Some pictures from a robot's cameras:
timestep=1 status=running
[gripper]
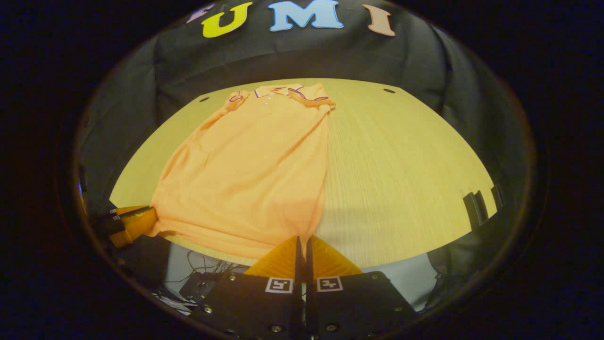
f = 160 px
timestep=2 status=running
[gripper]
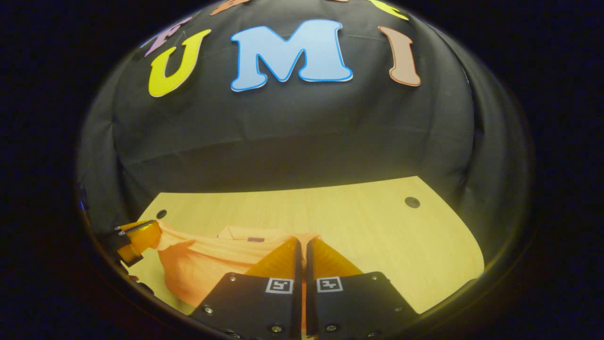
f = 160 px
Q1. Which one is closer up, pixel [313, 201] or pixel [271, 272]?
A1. Pixel [271, 272].

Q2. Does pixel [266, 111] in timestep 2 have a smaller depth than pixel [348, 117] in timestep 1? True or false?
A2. False.

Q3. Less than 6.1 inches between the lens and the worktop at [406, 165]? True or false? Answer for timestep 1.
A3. False.

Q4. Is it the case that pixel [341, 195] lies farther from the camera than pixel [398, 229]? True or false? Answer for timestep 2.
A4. True.

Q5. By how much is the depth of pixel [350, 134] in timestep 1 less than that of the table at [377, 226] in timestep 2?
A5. 1.9 inches.

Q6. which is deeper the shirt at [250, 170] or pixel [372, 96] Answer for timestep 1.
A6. Pixel [372, 96].

